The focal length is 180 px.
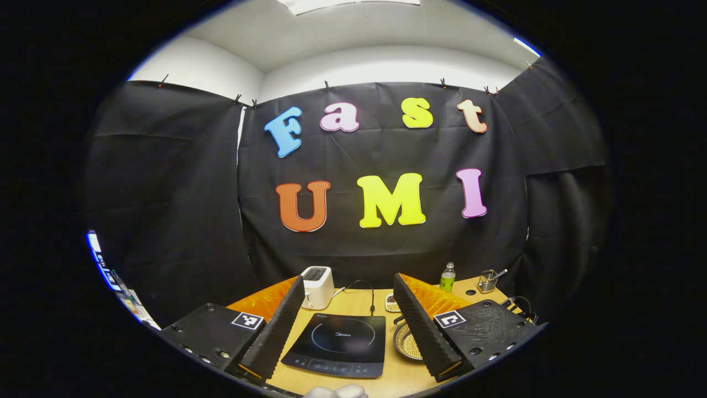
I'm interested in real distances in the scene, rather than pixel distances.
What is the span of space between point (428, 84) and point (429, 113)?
282 millimetres

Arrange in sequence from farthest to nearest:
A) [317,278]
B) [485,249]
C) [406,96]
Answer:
[406,96], [485,249], [317,278]

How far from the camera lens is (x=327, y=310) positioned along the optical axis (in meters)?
0.585

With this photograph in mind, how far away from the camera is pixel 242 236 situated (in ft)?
2.885

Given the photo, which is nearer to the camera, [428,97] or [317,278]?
[317,278]

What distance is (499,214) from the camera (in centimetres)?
69.6

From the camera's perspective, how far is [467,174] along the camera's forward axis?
77.4 cm

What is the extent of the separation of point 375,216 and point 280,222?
20.06 inches

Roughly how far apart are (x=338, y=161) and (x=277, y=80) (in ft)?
3.711

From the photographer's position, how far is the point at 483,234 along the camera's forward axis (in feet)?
2.444

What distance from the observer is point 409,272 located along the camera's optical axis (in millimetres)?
799

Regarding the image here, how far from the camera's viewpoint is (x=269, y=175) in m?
0.924

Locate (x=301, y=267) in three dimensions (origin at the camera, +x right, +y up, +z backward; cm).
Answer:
(-27.3, -40.5, -87.7)

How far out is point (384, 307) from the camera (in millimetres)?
581

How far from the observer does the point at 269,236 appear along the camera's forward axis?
2.957ft

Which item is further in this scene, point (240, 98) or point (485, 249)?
point (240, 98)

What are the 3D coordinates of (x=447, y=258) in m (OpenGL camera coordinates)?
(0.497, -0.337, -0.778)

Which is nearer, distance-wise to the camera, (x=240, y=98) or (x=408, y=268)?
(x=408, y=268)

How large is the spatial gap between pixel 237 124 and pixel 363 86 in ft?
2.795

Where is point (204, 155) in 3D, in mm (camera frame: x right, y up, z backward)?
(-797, 288, -679)

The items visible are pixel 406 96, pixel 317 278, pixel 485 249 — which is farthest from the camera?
pixel 406 96

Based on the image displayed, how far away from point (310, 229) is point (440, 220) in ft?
2.164

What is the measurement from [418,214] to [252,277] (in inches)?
40.83
